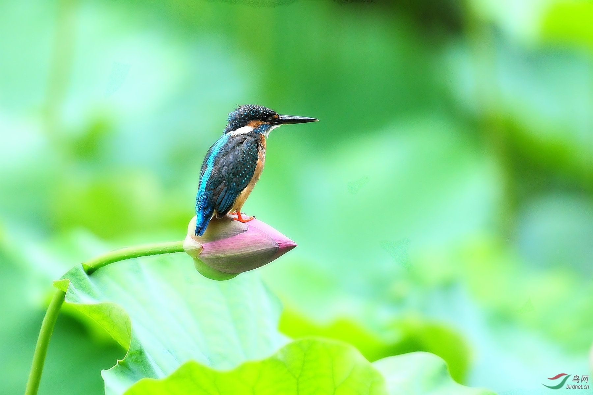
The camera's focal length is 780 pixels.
The depth of the kingfisher at (236, 163) is 59.8 centimeters.
The distance between the lens and the lotus bud at (234, 247) is 59.0 centimeters.
From the lens, the point at (226, 328) is about 78.9 centimeters away.
The camera's distance to the point at (148, 295) comes out to 78.0 centimeters.
Along the camera's viewing axis, the point at (269, 243) is 58.6 centimeters out.
Relative to the camera, the point at (229, 162) sits at a depth of 59.9 centimeters.
